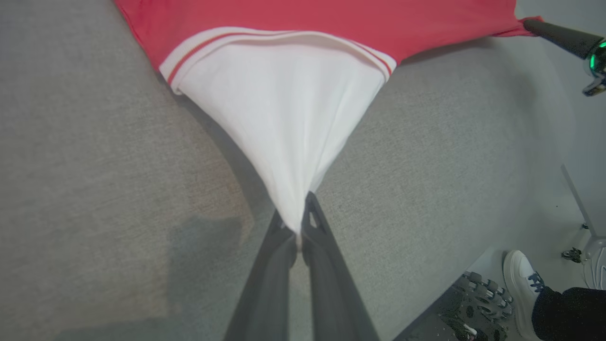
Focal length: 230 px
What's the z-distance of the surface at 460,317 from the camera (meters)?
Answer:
approx. 0.443 m
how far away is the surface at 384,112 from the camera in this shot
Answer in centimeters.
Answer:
approx. 19.8 cm
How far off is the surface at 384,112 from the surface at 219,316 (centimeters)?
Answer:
approx. 19.0 cm
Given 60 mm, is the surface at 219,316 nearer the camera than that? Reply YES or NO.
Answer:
NO
